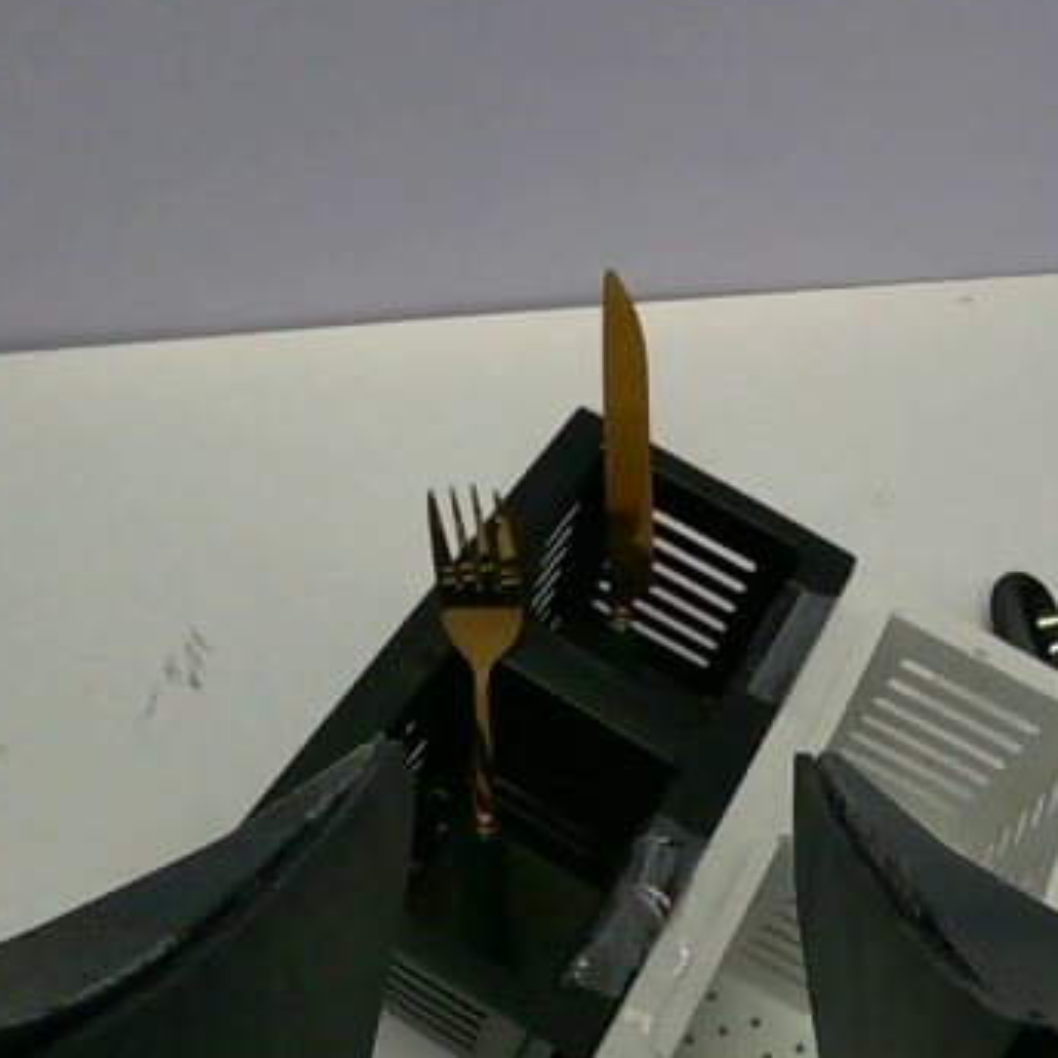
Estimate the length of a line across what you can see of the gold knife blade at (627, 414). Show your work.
Real span ≈ 11.2 cm
Opposite edges: (627, 287), (627, 625)
Span in pixels = 625 - 287 = 338 px
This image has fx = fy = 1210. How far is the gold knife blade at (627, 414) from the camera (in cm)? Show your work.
Depth = focal length × real span / span in pixels = 1210 × 11.2 / 338 = 40.1 cm
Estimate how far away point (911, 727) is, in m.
0.426
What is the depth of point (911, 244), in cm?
66.0
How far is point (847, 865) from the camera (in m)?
0.115
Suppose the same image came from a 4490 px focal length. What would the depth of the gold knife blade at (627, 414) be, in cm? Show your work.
Depth = focal length × real span / span in pixels = 4490 × 11.2 / 338 = 148.8 cm
